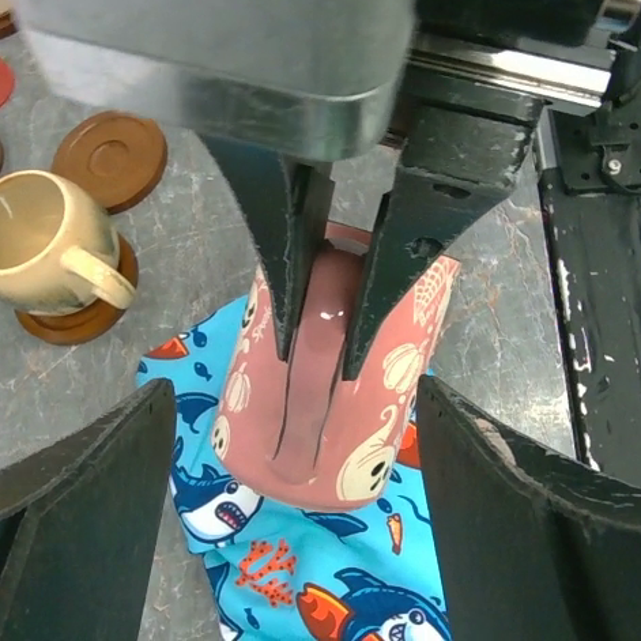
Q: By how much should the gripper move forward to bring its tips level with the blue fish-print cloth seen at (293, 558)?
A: 3.2 cm
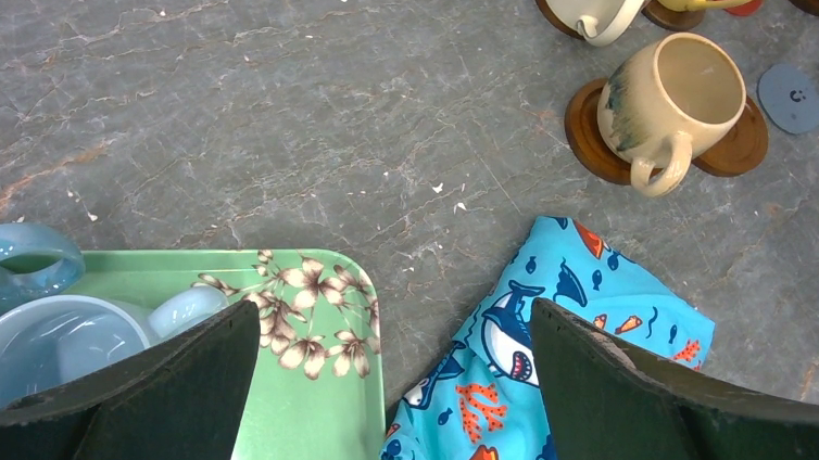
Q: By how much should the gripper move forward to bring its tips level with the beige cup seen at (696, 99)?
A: 26.9 cm
